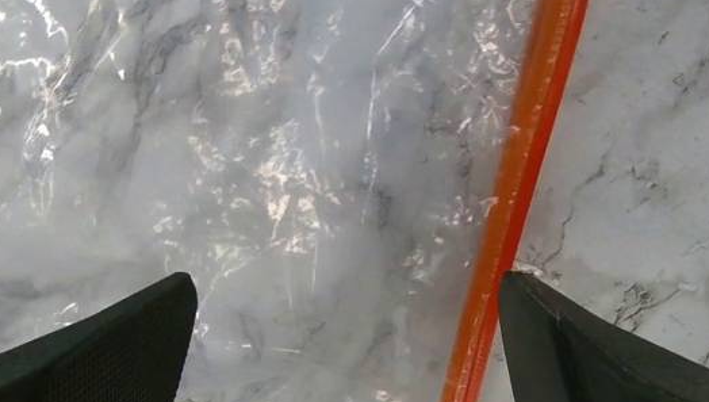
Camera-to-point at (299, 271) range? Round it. 9 inches
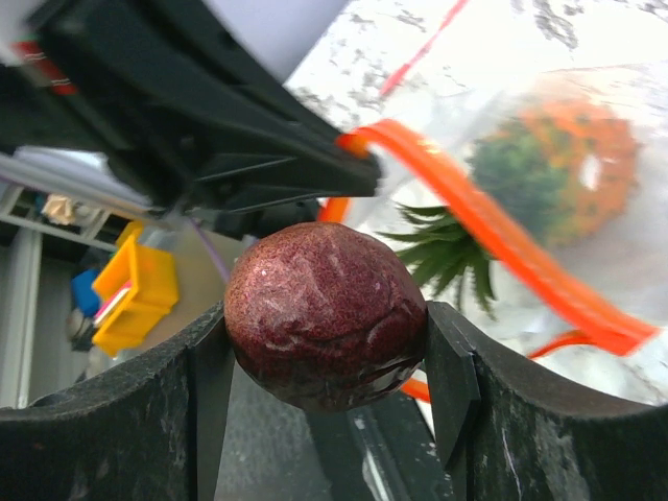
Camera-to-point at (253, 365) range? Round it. 5 inches
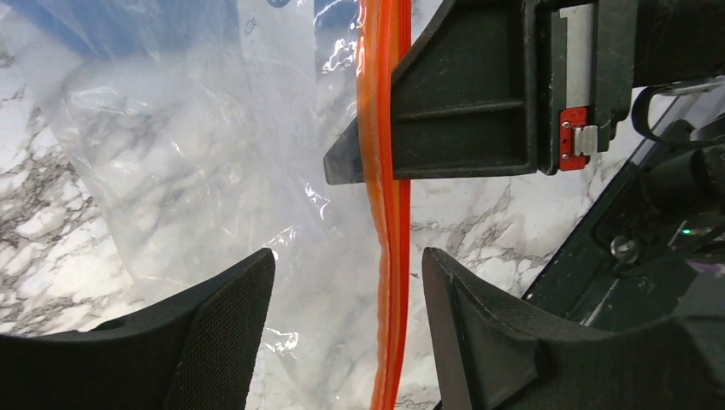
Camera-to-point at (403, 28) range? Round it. 6 inches
